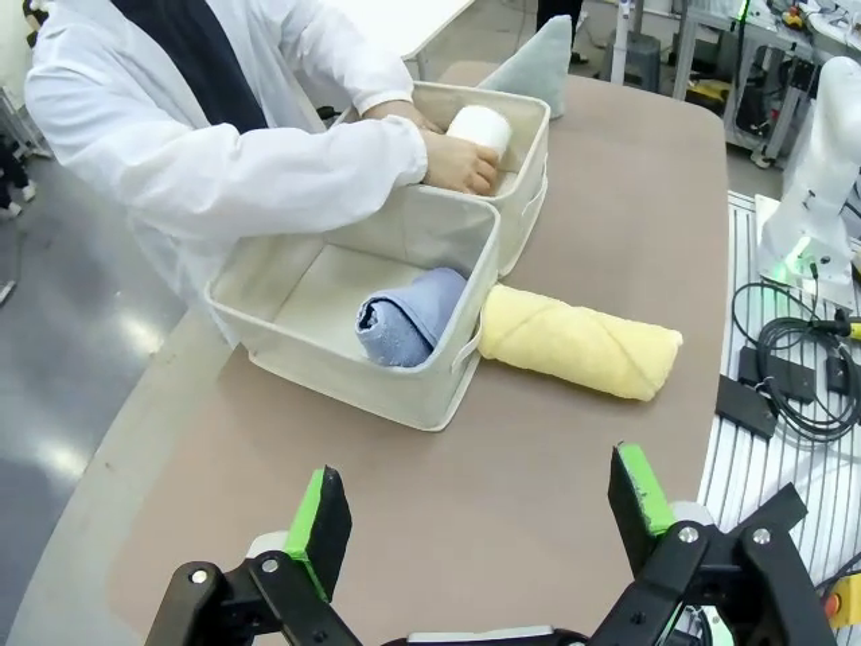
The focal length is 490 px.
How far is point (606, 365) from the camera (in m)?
0.48
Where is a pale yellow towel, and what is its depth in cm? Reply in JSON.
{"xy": [589, 349], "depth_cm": 48.7}
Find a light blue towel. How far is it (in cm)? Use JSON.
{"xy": [401, 322], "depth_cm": 41.2}
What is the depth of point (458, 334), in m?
0.46
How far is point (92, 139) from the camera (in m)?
0.38
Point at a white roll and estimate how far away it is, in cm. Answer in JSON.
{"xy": [476, 124], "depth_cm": 61.5}
